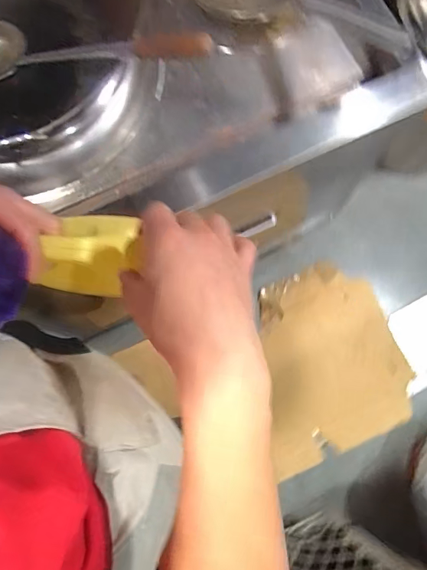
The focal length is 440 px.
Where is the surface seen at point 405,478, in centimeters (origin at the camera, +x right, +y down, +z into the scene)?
(60.0, 60.9, 139.1)

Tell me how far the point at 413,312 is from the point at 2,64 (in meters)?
1.442

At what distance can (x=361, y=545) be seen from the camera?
936mm

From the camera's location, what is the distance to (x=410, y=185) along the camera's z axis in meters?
1.736

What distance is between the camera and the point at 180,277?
0.896 feet

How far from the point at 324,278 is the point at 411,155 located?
552mm

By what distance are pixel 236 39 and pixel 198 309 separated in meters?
0.803

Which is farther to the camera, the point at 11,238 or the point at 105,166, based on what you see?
the point at 105,166

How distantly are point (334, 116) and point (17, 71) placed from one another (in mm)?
565

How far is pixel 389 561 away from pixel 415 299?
1.009 metres

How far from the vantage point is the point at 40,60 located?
0.734 m

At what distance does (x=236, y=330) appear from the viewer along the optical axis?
27.4cm

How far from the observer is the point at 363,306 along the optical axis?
155.6 centimetres

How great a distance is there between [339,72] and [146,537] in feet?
2.866

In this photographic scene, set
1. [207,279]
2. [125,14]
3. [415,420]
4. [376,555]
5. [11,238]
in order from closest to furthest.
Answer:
[207,279], [11,238], [125,14], [376,555], [415,420]

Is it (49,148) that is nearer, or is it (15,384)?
(15,384)

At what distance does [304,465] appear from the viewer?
141.2 cm

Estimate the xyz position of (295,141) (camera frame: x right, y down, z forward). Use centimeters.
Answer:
(13.9, -24.4, 77.6)

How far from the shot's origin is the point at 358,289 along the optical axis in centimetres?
155.4

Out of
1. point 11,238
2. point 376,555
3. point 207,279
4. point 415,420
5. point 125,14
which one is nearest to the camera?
point 207,279

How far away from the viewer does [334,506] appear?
4.657 feet

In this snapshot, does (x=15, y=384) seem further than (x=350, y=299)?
No

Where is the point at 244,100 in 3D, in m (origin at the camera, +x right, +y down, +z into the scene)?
(0.057, -0.348, 0.859)
